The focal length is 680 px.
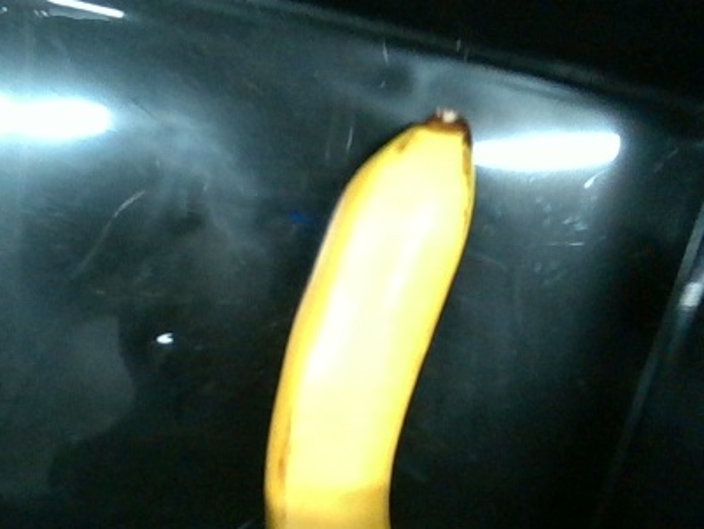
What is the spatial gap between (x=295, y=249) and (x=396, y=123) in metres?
0.048

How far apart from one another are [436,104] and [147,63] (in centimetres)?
8.7

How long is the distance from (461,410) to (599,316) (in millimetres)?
52

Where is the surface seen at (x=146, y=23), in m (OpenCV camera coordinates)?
(-0.061, -0.071, 0.204)

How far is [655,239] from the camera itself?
21.7 cm

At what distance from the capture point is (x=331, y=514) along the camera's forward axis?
0.584ft

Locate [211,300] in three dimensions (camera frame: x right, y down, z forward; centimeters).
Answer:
(-4.5, 1.1, 21.2)

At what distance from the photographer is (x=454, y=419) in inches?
8.64

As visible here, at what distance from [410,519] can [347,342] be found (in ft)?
0.269

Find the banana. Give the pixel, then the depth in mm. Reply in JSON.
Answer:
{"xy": [365, 410], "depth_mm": 177}

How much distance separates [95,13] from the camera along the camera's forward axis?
7.99 inches

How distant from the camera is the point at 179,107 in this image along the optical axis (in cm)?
20.6

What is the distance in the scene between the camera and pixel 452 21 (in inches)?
7.73

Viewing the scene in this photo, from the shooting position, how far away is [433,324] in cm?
18.3

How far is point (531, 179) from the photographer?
0.213 meters
